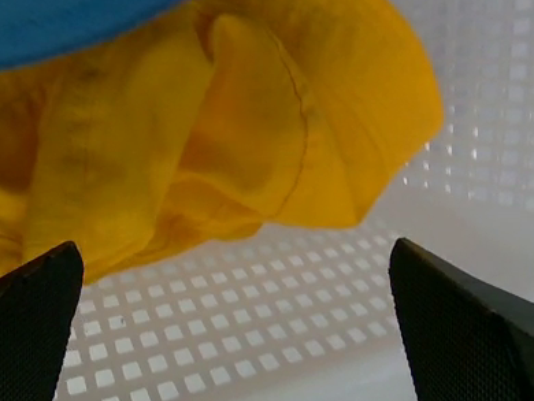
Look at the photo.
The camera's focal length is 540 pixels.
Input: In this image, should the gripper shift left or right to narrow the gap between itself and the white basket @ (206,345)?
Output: left
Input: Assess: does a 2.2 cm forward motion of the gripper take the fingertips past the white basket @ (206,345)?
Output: Yep.
